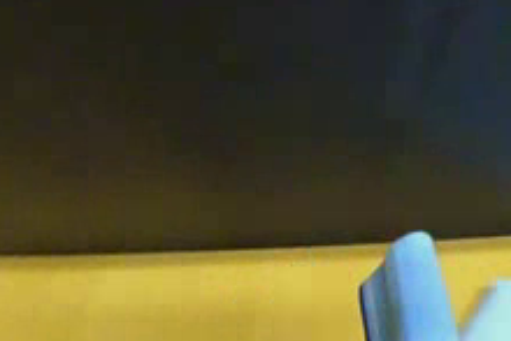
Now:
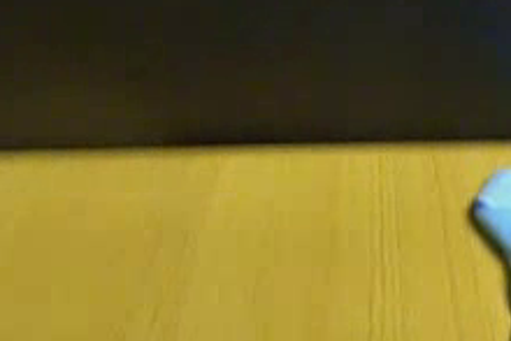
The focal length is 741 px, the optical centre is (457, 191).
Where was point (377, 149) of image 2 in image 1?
[316, 250]
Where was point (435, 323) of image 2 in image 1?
out of view
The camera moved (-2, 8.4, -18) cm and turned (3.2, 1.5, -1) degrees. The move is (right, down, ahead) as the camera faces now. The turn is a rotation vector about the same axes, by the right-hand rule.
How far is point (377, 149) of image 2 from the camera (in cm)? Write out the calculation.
Match in image 1: (316, 250)
Lens distortion: too large to triangulate
Depth ≈ 52.2 cm
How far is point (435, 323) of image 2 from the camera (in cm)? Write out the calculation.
Match in image 1: out of view, so can't triangulate
Depth ≈ 38.5 cm
